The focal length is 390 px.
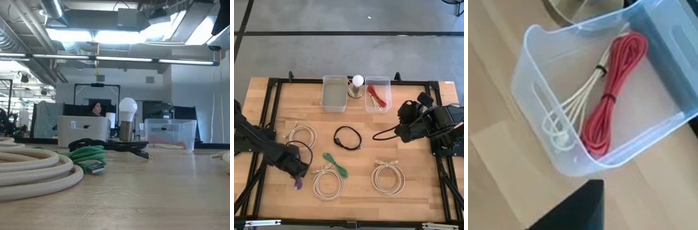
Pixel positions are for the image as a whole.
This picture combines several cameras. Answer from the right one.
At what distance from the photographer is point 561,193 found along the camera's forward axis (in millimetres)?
382

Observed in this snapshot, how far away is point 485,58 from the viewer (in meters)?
0.400

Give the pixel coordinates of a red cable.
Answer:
(606, 96)

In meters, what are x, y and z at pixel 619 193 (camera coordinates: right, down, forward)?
(0.039, 0.082, 0.407)

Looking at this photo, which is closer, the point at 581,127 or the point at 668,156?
the point at 581,127

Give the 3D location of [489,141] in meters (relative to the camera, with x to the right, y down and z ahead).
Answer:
(-0.085, 0.024, 0.371)

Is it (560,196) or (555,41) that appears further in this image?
(555,41)

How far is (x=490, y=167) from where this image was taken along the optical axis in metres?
0.363

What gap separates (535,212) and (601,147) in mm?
91

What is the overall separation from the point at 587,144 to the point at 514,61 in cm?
11.3

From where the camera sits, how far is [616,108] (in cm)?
44.2

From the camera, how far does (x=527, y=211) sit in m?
0.362

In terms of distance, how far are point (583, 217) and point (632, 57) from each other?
0.374 m

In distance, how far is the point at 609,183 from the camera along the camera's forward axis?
0.405 meters

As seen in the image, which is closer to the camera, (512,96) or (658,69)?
(512,96)

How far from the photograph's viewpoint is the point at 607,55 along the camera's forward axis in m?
0.447

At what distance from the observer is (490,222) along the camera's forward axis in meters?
0.345

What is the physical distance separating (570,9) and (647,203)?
0.230 m
